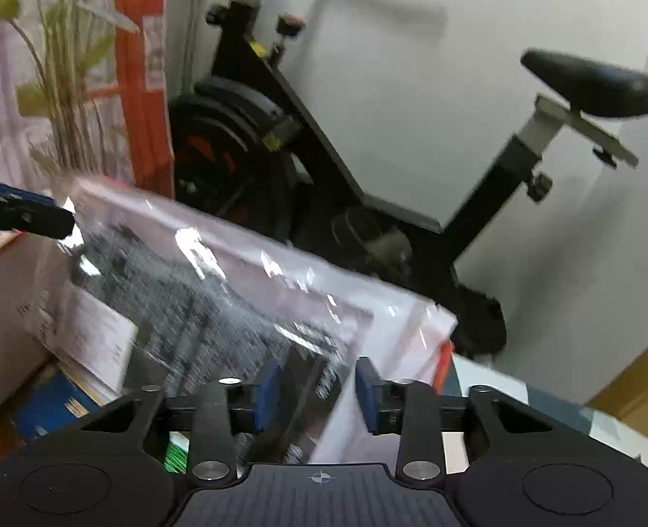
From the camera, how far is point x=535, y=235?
0.831 metres
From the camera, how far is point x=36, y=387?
0.216 metres
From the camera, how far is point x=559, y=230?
0.788 metres
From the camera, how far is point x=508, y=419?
0.080 metres
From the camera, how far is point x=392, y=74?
0.777 metres
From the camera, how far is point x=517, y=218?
0.836 metres
